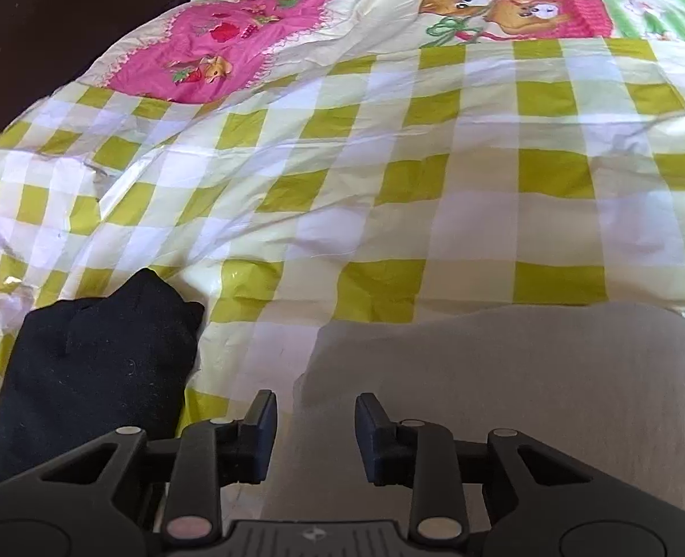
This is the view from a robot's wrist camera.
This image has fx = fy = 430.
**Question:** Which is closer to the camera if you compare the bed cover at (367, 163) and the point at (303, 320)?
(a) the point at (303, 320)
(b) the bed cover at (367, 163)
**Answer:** (a)

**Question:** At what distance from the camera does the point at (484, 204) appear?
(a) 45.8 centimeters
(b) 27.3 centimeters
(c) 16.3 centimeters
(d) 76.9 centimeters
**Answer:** (b)

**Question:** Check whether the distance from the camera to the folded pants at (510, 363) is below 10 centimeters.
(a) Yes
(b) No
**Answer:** (b)

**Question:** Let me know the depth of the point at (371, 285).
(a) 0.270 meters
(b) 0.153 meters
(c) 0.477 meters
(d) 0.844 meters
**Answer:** (a)

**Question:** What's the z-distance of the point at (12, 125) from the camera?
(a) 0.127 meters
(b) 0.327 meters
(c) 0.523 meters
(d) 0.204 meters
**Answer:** (c)

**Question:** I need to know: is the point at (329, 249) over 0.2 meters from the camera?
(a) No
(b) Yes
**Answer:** (b)

